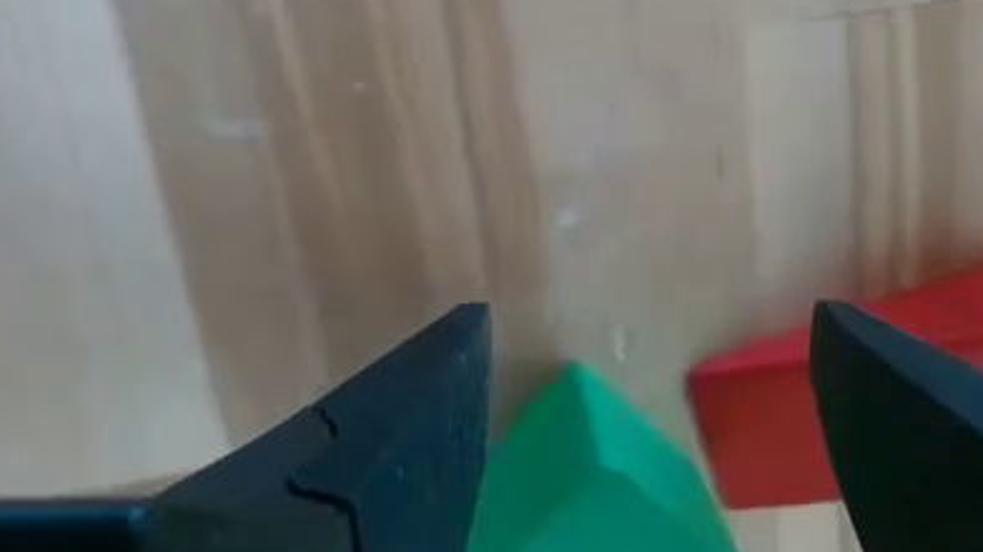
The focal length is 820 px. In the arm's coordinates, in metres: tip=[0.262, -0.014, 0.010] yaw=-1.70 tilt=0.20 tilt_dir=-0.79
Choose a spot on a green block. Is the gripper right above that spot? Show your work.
Green block: pixel (595, 510)
Where the gripper would land: (629, 275)
Error right in the picture ≈ -0.009 m
Error up in the picture ≈ -0.024 m
Picture right, in the arm's axes = (cos(yaw), sin(yaw)) = (cos(-1.70), sin(-1.70)) = (-0.129, -0.992)
Picture up, in the arm's axes = (-sin(yaw), cos(yaw)) = (0.992, -0.129)
Move = error right * picture right + error up * picture up = -0.009 * (-0.129, -0.992) + (-0.024) * (0.992, -0.129) = (-0.023, 0.012) m
New position = tip + move = (0.262, -0.014) + (-0.023, 0.012) = (0.239, -0.002) m
Length of the move = sqrt((-0.023)^2 + 0.012^2) = 0.026 m
Lined up (within 0.02 m)? 0.026 >= 0.02, so no
